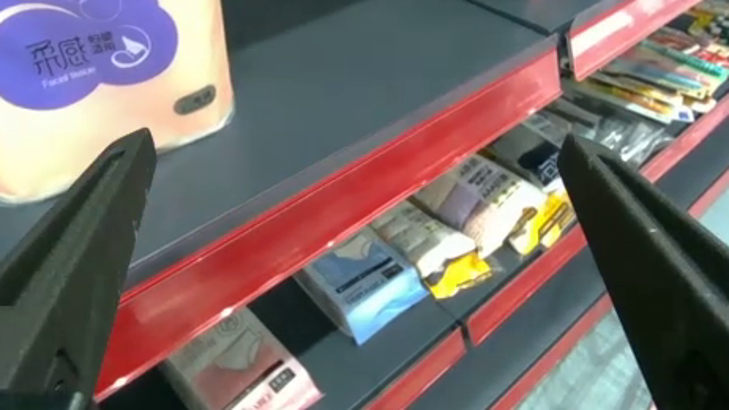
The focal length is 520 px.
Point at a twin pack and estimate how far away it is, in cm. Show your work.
Pixel: (358, 281)
Opposite edges: (325, 311), (400, 256)
Size in pixels = √((400 − 325)² + (311 − 256)²) = 93 px
True size ≈ 12.6 cm
Distance from the camera = focal length × true size ÷ size in pixels = 520 × 12.6 ÷ 93 = 70.5 cm
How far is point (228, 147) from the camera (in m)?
0.308
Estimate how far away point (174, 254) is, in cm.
25.4
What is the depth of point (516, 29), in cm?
40.1
